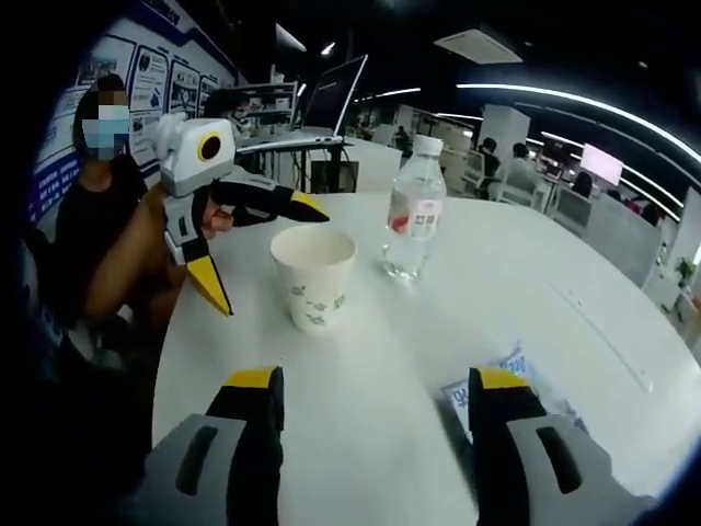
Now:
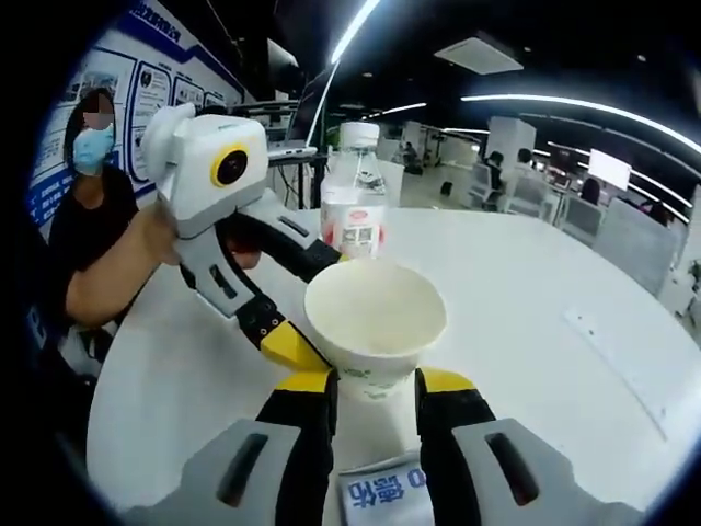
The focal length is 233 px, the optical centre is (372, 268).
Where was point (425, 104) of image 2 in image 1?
[419, 89]
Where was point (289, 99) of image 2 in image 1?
[284, 81]
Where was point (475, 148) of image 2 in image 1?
[468, 134]
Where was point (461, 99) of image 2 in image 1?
[457, 86]
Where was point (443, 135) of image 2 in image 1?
[435, 119]
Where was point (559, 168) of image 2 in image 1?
[551, 158]
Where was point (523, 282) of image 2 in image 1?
[523, 262]
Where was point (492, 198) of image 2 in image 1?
[485, 185]
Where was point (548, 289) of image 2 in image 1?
[543, 269]
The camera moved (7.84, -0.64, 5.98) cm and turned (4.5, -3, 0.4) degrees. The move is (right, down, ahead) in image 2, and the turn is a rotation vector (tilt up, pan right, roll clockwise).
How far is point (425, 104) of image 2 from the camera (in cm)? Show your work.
Match in image 1: (419, 89)
Lens distortion: too large to triangulate
Depth by eye ≈ 429.5 cm
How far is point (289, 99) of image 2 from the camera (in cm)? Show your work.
Match in image 1: (284, 81)
Lens distortion: too large to triangulate
Depth by eye ≈ 351.0 cm
